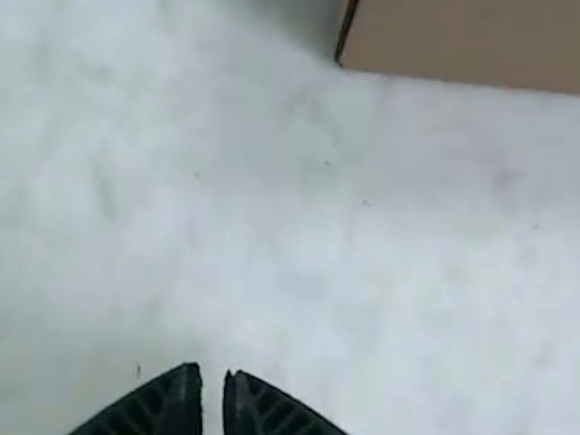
- Camera-to-surface at x=405, y=222 range? Give it in inches. Answer in a sentence.
- In camera coordinates, the surface at x=405, y=222 has a depth of 6.9 inches.
- Where along the depth axis is the surface at x=389, y=121, counting from the camera? Give it in inches. Answer in a sentence.
- The z-distance from the camera to the surface at x=389, y=121 is 7.1 inches.
- Compute the norm of the vector from the surface at x=389, y=121 to the surface at x=331, y=384. Give it in inches. Answer in a sentence.
- The surface at x=331, y=384 lies at a distance from the surface at x=389, y=121 of about 2.6 inches.
- The surface at x=86, y=24 and the surface at x=398, y=114: distance? Give it in inches. Answer in a sentence.
- Measured point to point, the surface at x=86, y=24 and the surface at x=398, y=114 are 3.2 inches apart.
